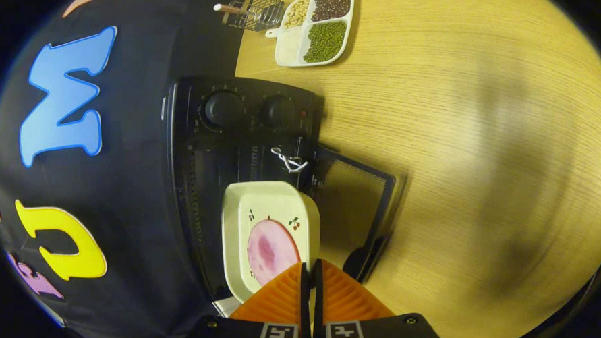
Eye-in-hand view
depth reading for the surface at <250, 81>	8.0 inches
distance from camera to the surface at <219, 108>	7.1 inches
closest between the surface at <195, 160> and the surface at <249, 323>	The surface at <249, 323>
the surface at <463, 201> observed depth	6.2 inches
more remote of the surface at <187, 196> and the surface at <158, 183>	The surface at <158, 183>
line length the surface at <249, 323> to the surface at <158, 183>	19.7 inches
